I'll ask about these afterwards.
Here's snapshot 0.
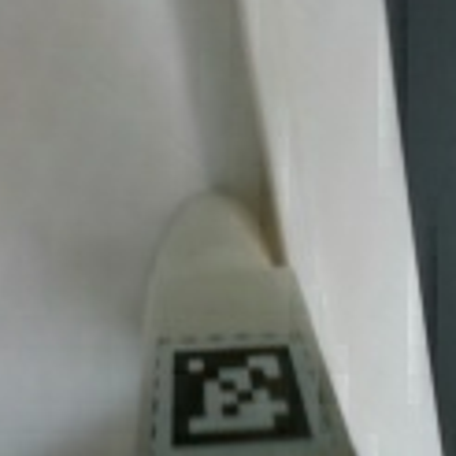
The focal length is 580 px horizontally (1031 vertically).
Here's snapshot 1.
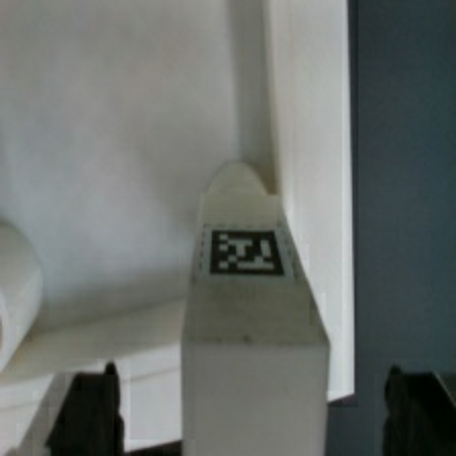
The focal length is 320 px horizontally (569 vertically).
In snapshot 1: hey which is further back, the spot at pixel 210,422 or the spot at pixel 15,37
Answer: Farther: the spot at pixel 15,37
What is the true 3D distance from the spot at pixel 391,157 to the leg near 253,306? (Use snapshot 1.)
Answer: About 0.110 m, straight-line.
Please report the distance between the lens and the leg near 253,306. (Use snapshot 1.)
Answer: Its depth is about 0.075 m.
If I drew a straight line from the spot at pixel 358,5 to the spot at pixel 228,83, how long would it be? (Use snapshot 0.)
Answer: Close to 0.037 m.
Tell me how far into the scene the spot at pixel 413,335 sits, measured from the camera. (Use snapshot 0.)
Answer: Maybe 0.134 m.
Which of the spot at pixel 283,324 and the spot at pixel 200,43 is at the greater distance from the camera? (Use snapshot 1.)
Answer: The spot at pixel 200,43, by depth.
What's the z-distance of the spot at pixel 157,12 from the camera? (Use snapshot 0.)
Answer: The camera is 0.142 m from the spot at pixel 157,12.
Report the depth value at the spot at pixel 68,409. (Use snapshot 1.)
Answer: The depth is 0.071 m.
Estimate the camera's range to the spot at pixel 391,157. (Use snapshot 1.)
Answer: 0.154 m from the camera.
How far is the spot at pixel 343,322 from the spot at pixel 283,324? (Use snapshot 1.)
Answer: It comes to 0.076 m.
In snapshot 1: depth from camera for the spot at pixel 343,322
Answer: 0.137 m from the camera.
